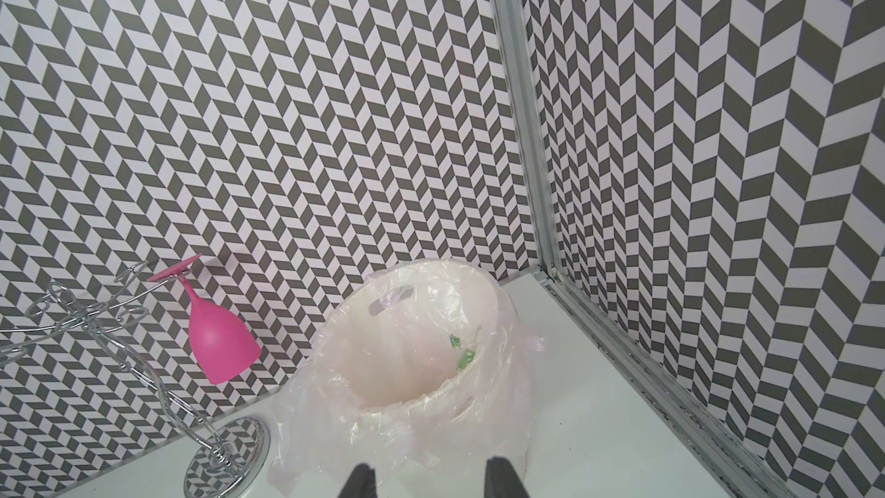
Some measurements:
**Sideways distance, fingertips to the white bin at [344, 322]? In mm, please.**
left: 75

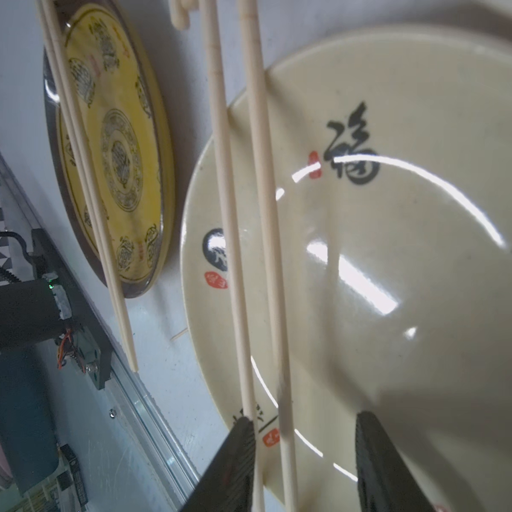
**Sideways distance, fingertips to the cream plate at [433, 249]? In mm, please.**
right: 36

